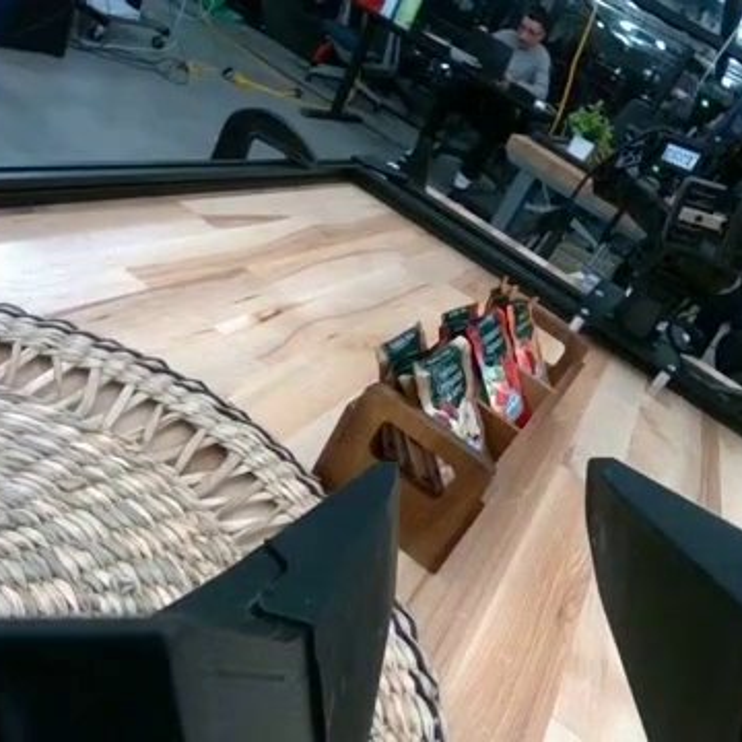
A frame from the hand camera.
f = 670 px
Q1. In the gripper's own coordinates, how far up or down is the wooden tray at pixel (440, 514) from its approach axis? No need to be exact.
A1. 4 inches down.

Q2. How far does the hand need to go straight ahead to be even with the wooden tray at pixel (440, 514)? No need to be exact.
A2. 7 inches.

